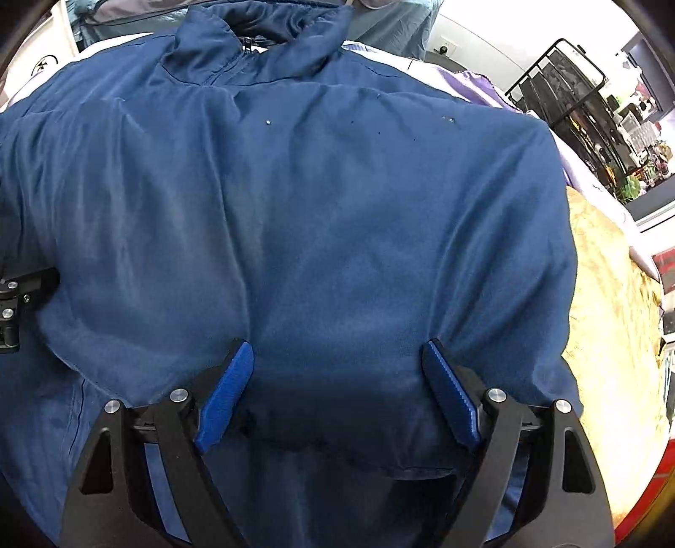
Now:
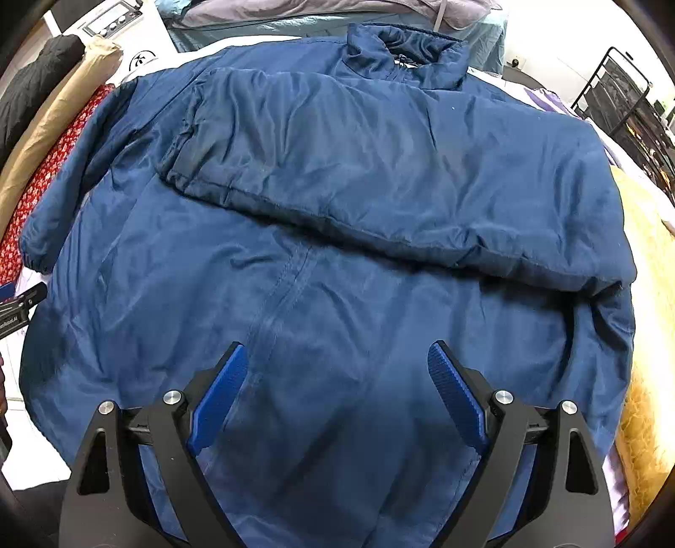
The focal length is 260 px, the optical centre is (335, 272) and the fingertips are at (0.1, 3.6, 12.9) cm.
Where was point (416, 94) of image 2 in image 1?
[218, 100]
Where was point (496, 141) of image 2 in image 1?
[343, 171]
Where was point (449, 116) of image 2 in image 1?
[257, 137]
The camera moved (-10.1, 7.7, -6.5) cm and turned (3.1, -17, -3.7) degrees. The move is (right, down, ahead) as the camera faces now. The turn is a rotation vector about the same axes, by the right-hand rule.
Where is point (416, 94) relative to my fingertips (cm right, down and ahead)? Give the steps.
Same point in image 1: (218, 100)
Lens distortion: too large to triangulate
Estimated depth ≈ 19.6 cm
Right of the camera ≈ 7.8 cm
Down from the camera ≈ -17.1 cm
Offset = (right, down, depth) − fingertips = (7.8, -17.1, 19.6) − (0.1, 3.6, 12.9) = (7.7, -20.7, 6.7) cm
Is that point where the fingertips would close? no
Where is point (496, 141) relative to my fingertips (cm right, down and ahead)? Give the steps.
Same point in image 1: (343, 171)
Lens distortion: too large to triangulate
Estimated depth ≈ 17.5 cm
Right of the camera ≈ 14.3 cm
Down from the camera ≈ -11.7 cm
Offset = (right, down, depth) − fingertips = (14.3, -11.7, 17.5) − (0.1, 3.6, 12.9) = (14.2, -15.3, 4.6) cm
Is that point where the fingertips would close? no
